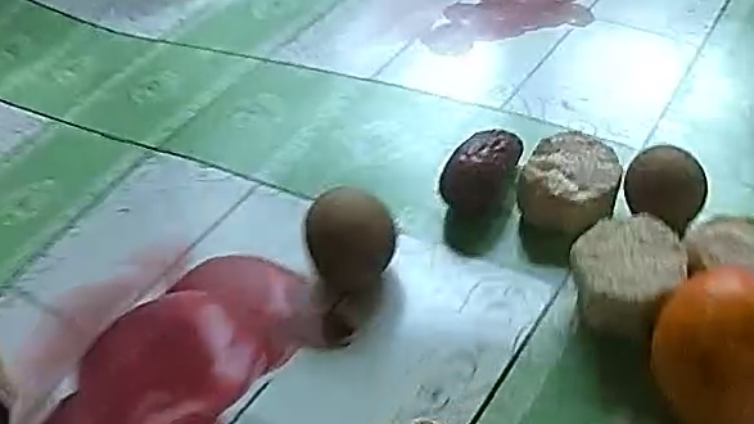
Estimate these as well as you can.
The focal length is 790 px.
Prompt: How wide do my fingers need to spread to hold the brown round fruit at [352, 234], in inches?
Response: The brown round fruit at [352, 234]: about 1.0 in.

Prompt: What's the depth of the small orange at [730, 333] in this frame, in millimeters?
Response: Approximately 144 mm.

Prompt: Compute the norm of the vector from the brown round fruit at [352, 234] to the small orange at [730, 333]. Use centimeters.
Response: Just about 9.0 cm.

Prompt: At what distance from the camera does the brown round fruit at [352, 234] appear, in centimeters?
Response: Depth: 18.8 cm.

